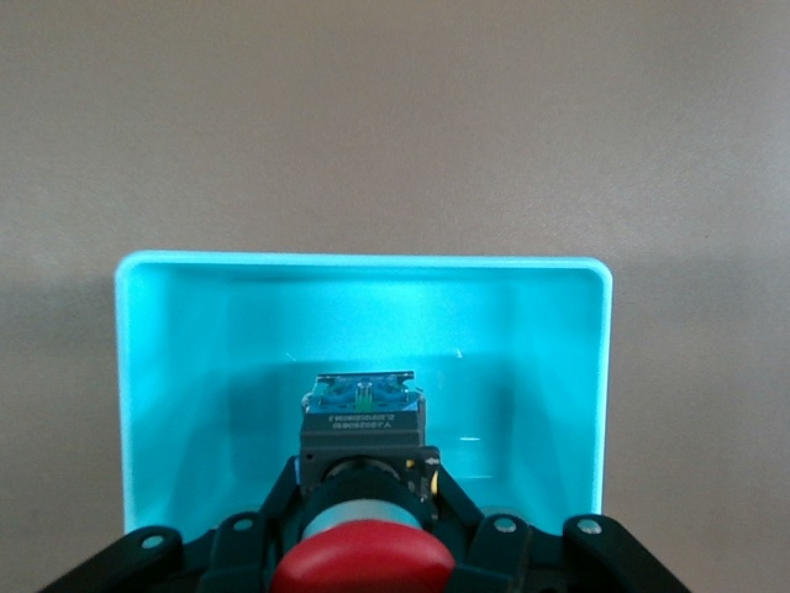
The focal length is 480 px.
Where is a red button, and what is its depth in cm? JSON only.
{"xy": [363, 566], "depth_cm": 8.6}
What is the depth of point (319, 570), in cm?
8.6
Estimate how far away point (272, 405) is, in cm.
20.8
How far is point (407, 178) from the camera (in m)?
0.204
